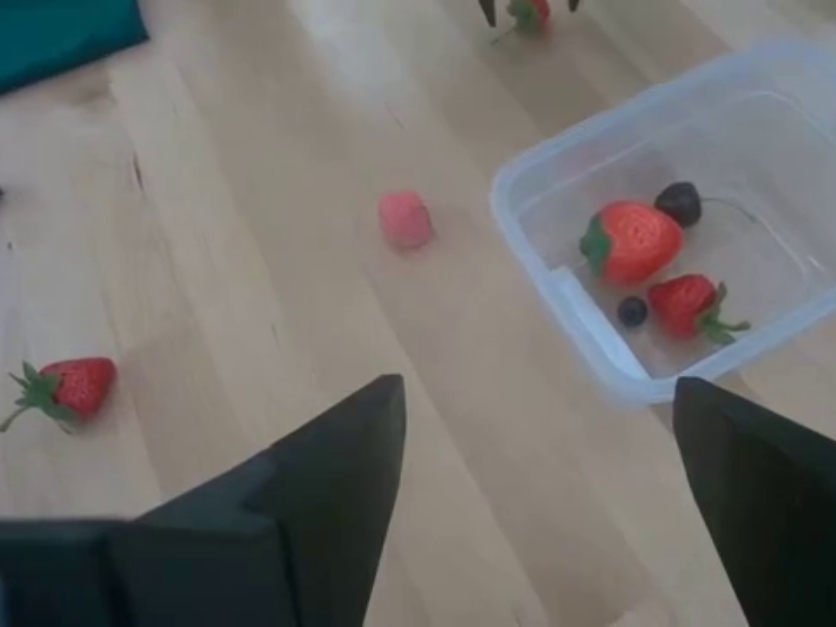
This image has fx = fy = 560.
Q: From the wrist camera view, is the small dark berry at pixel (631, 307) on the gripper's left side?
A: Nope
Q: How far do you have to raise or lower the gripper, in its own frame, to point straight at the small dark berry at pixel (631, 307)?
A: Move 4.7 cm down.
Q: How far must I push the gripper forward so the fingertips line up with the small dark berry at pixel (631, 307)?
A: Still 18.8 cm.
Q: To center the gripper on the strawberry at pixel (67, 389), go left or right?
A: It's left for the strawberry at pixel (67, 389).
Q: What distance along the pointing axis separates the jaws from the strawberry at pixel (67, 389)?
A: The strawberry at pixel (67, 389) is 16.3 cm ahead.
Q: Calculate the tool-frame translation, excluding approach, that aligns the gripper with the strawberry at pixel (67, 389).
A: Move the gripper 23.6 cm left and 8.4 cm down.
